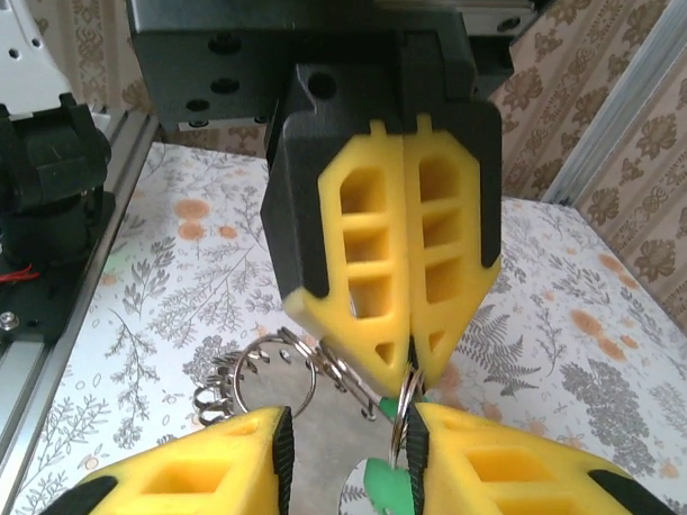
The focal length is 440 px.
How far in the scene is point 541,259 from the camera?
624mm

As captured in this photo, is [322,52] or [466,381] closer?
[322,52]

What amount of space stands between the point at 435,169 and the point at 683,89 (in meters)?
0.770

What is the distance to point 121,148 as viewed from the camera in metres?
0.564

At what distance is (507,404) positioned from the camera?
0.414 meters

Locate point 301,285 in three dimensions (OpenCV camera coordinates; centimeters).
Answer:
(-0.9, 0.6, 9.6)

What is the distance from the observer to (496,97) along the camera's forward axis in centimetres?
70.8

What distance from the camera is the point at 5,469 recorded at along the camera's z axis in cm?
27.6

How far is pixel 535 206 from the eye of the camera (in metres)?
0.746

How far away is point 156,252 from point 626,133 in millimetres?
762

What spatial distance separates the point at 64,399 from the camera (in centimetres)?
31.5

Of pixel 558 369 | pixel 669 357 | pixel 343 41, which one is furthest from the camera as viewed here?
pixel 669 357

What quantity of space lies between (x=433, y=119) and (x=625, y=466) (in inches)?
17.20

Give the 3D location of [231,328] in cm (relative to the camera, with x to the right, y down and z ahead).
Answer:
(-10.2, 6.5, 40.0)

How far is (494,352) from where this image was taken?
1.507ft

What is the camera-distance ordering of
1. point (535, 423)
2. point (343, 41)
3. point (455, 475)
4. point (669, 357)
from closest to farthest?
1. point (455, 475)
2. point (343, 41)
3. point (535, 423)
4. point (669, 357)

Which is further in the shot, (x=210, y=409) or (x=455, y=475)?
(x=210, y=409)

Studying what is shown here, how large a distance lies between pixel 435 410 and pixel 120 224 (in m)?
0.464

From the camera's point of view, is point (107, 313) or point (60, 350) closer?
point (60, 350)

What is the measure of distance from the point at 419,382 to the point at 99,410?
11.67 inches

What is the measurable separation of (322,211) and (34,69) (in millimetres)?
320

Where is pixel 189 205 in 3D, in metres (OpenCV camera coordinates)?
(-0.181, -0.062, 0.516)

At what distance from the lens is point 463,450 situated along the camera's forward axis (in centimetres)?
7.1
